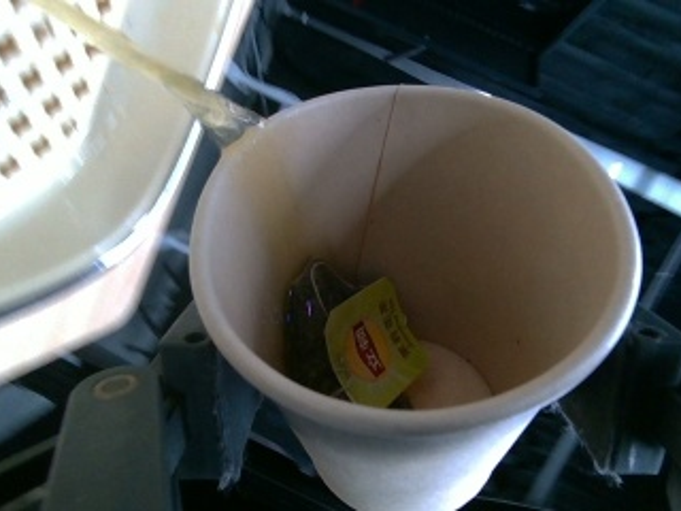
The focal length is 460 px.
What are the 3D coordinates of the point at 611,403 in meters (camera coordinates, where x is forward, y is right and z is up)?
(0.073, 0.044, -0.024)

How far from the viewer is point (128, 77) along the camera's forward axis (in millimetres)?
153

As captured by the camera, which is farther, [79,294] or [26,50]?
[79,294]

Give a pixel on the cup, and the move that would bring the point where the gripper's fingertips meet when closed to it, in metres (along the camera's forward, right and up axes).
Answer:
[464,213], offset (0.001, 0.017, 0.017)

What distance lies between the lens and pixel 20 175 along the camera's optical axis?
0.444 feet

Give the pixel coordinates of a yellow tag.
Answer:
(373, 345)

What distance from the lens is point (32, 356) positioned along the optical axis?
1.226ft

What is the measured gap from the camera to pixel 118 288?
0.453m

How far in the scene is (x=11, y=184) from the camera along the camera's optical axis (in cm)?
13.4

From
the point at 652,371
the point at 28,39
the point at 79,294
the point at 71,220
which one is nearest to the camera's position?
the point at 652,371

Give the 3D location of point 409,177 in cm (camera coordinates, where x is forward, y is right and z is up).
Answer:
(11.2, 1.7, 1.9)

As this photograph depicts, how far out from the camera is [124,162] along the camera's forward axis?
0.158 metres

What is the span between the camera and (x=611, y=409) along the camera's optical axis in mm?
73

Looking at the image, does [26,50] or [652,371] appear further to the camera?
[26,50]

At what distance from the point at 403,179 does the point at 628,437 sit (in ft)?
0.230

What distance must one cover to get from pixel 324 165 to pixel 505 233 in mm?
43

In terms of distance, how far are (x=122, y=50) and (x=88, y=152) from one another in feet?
0.112

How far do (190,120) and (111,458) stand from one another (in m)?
0.132

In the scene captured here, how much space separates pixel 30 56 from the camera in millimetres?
123
